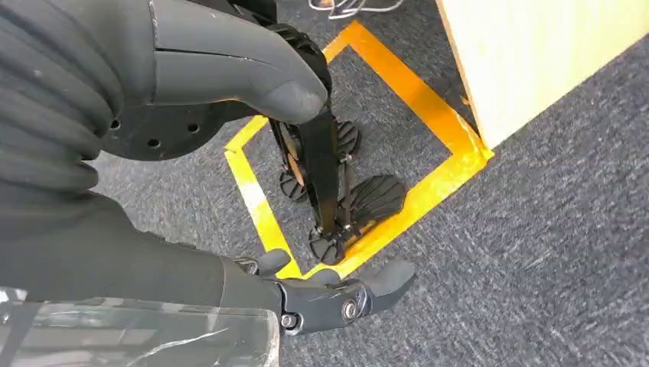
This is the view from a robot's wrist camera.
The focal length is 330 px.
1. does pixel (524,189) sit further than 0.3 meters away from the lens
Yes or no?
yes
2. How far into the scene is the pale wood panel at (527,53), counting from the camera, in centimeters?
47.6 centimeters or so.
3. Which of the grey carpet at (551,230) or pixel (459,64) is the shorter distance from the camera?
pixel (459,64)
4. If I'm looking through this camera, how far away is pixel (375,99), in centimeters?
Around 79.7 centimeters.
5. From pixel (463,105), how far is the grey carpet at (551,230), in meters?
The distance is about 0.293 meters.
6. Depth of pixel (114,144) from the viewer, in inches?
It's 10.4 inches away.
